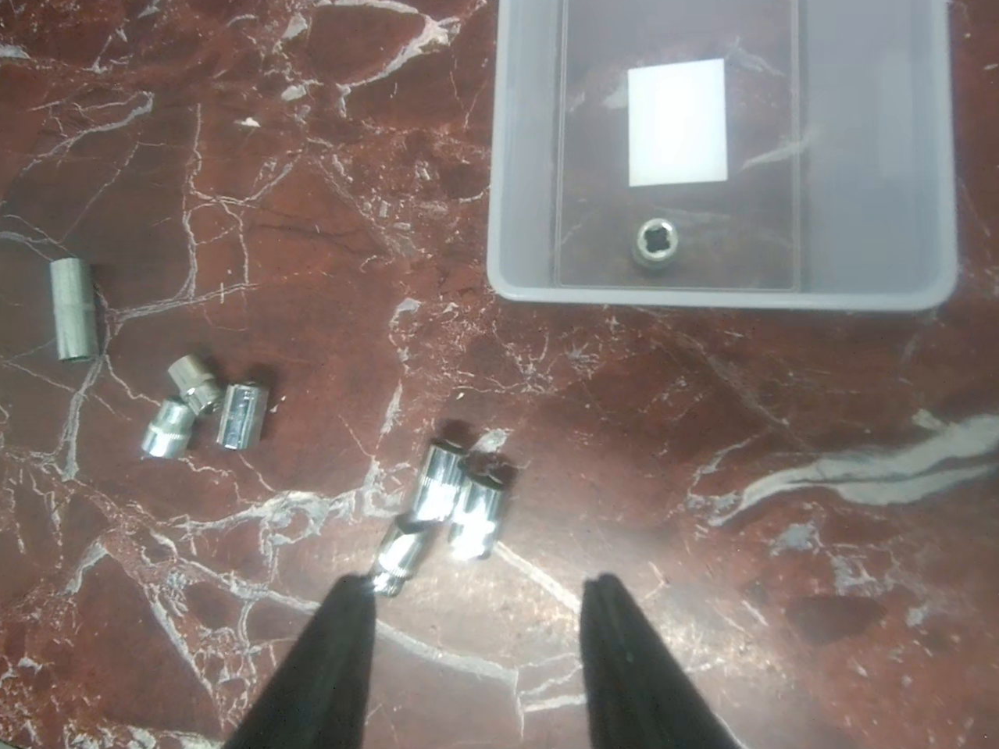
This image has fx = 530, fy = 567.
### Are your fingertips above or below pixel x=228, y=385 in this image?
below

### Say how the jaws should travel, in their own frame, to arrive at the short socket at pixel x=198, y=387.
left by 0.126 meters, then down by 0.051 meters, then forward by 0.134 meters

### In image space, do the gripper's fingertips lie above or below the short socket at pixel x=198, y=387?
below

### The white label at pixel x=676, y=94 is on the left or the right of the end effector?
right

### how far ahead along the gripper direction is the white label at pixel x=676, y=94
0.157 meters

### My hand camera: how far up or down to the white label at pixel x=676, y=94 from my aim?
up by 0.063 meters

